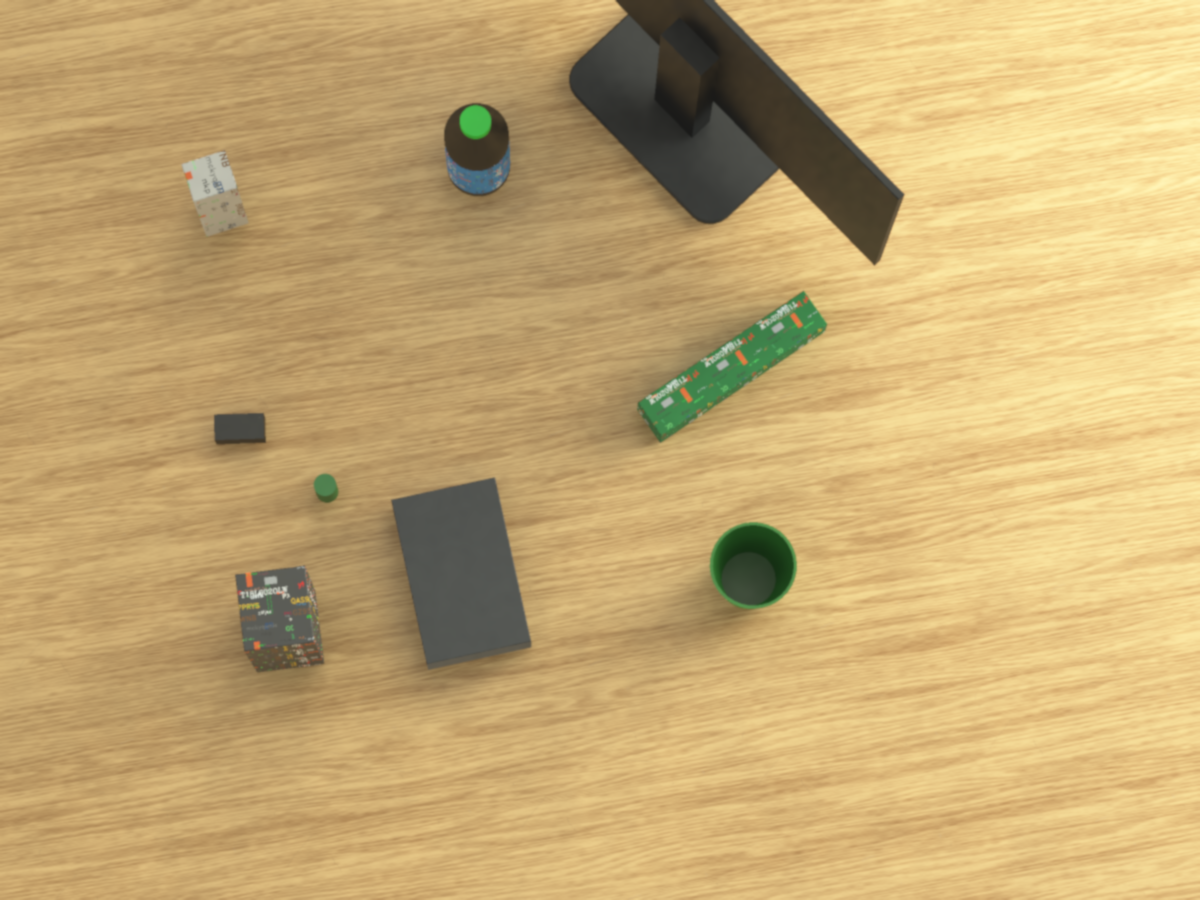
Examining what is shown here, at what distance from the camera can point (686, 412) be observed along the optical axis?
14.885 feet

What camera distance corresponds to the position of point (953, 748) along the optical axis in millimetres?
4536

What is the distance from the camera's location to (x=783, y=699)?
178.80 inches

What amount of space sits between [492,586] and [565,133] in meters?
0.475

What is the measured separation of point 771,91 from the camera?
4288mm

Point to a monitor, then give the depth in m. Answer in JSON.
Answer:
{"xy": [725, 120], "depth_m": 4.620}

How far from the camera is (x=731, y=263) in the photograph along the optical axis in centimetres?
460.8

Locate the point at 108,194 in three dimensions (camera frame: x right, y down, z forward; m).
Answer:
(-0.493, -0.257, 4.611)

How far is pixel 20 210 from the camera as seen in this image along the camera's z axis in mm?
4608

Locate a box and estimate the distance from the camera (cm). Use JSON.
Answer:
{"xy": [461, 573], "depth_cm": 450.2}

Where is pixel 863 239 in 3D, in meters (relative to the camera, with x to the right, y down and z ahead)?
(0.256, -0.204, 4.461)

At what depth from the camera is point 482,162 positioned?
4.471 m

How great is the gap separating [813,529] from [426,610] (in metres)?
0.397

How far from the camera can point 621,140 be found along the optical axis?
4616 mm

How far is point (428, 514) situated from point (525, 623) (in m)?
0.144

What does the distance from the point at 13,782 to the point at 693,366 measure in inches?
30.93
